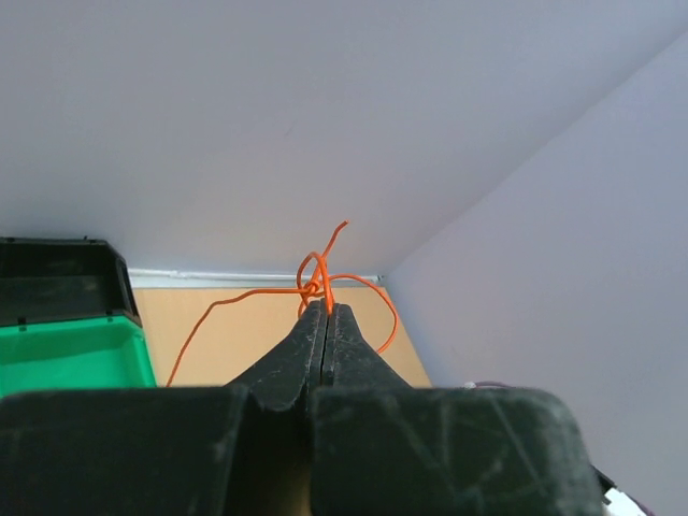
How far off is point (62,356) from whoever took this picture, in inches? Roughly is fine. Relative to the camera, point (62,356) sits at a depth of 21 inches.
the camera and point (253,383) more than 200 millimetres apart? no
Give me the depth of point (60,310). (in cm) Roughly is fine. From where the picture was taken, point (60,310) is about 56 centimetres away.
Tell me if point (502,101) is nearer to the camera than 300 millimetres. no
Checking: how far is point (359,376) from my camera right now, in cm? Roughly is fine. In camera coordinates, point (359,376) has a depth of 8 centimetres.
